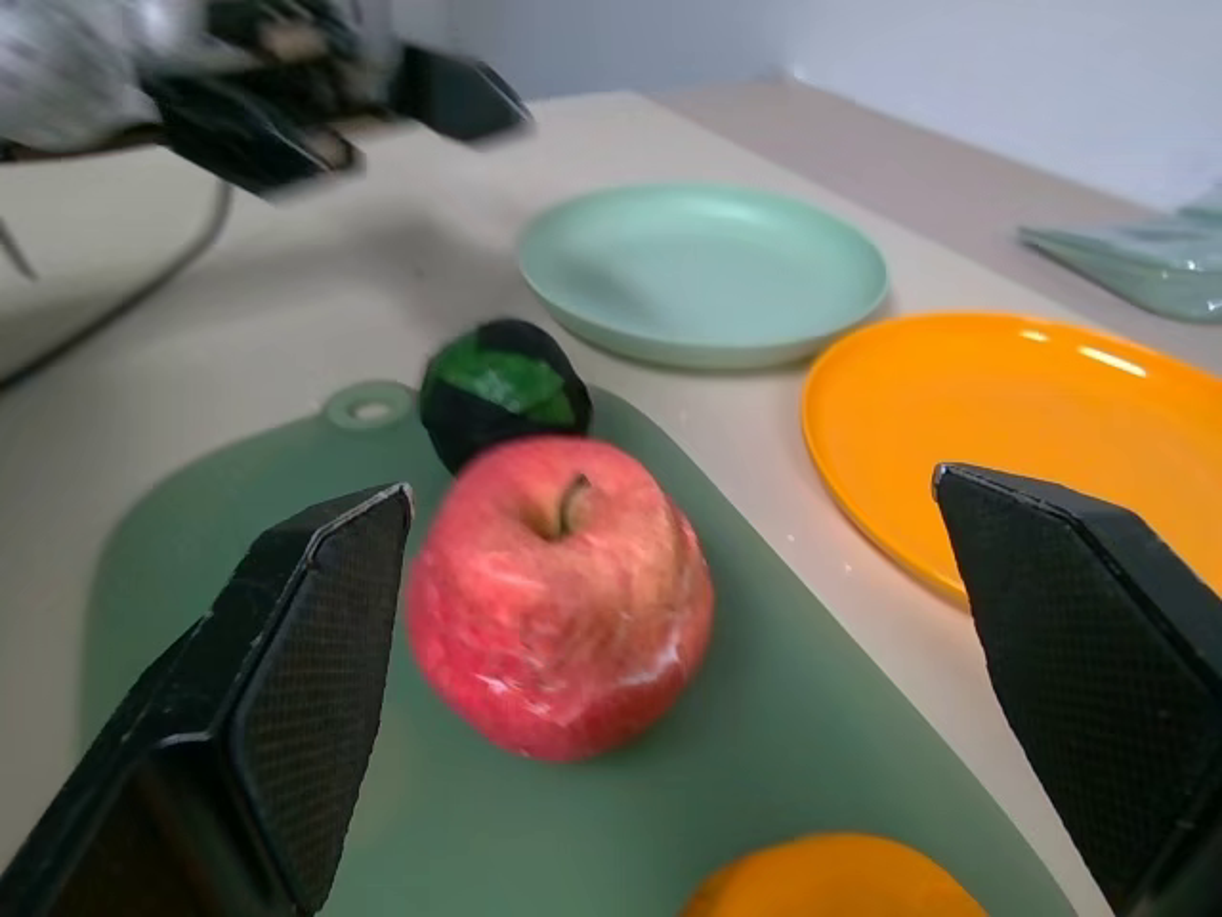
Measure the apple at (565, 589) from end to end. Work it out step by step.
Physical size ≈ 7.4 cm
Opposite edges: (458, 714), (657, 484)
Size in the image = √((657 - 458)² + (714 - 484)²) = 304 px
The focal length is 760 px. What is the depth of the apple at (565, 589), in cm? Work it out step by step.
Distance from the camera = focal length · physical size / size in the image = 760 · 7.4 / 304 = 18.5 cm
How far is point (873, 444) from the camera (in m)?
0.31
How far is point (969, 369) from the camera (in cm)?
35.5
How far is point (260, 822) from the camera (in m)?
0.06
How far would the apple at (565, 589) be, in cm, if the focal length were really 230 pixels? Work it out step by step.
Distance from the camera = focal length · physical size / size in the image = 230 · 7.4 / 304 = 5.6 cm
